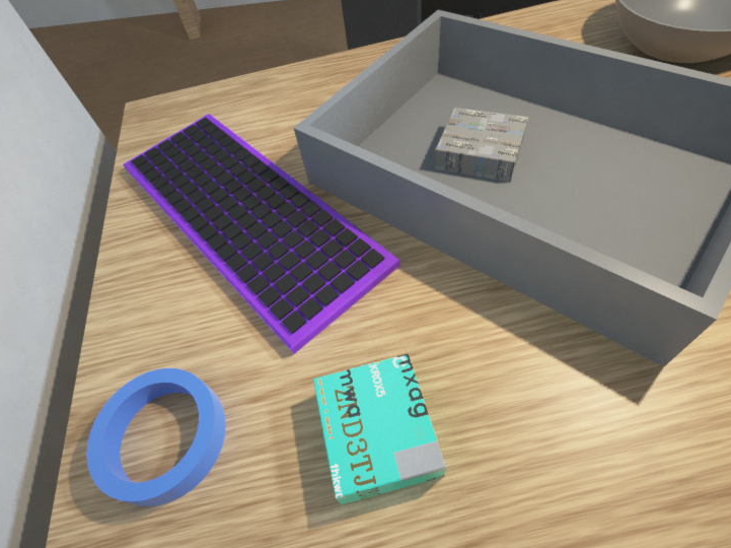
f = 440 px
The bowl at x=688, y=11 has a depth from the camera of 59.7 centimeters.
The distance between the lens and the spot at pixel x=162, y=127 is 60.6 centimeters.
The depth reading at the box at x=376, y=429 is 31.2 centimeters.
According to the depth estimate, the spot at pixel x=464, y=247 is 40.4 centimeters from the camera.
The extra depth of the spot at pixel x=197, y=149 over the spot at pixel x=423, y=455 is 24.2 centimeters.
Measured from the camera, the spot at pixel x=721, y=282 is 30.1 centimeters away.
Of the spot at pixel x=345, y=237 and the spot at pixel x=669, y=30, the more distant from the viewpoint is the spot at pixel x=669, y=30.
